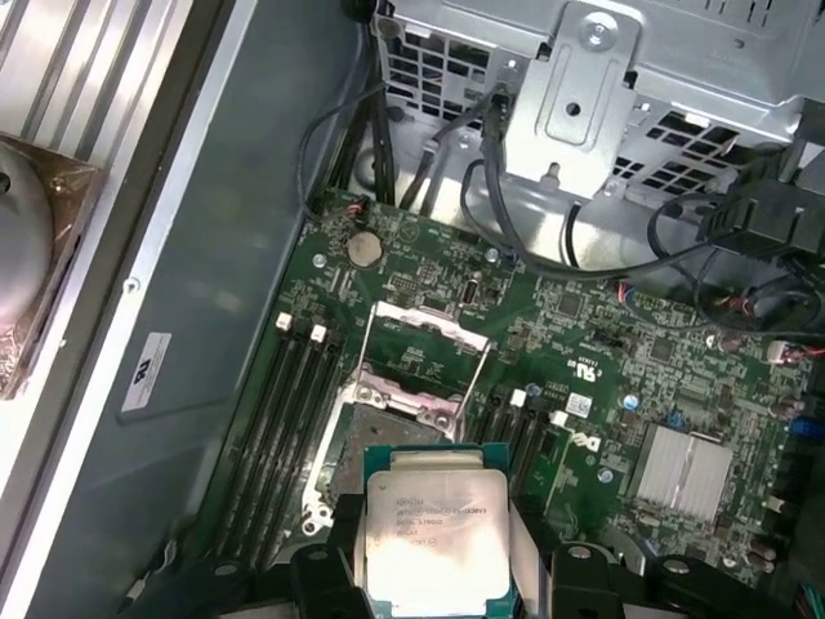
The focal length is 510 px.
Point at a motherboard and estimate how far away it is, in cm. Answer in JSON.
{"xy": [646, 431], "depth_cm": 28.9}
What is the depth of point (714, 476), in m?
0.28
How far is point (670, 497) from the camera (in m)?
0.28
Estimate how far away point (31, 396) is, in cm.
32.3
